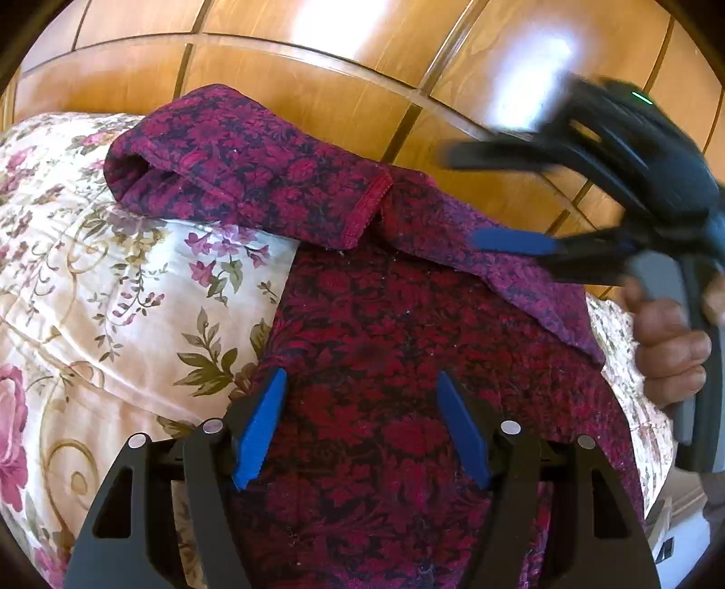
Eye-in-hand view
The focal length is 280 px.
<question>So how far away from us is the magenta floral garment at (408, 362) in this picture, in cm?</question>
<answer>14.1 cm from the camera.</answer>
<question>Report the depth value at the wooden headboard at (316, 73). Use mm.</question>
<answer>318 mm.</answer>
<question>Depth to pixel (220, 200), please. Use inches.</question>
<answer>Its depth is about 6.3 in.</answer>
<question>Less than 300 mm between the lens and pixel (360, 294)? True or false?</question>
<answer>true</answer>
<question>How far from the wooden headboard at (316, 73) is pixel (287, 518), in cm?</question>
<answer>It's about 49.4 cm.</answer>
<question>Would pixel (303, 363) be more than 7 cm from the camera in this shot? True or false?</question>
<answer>true</answer>
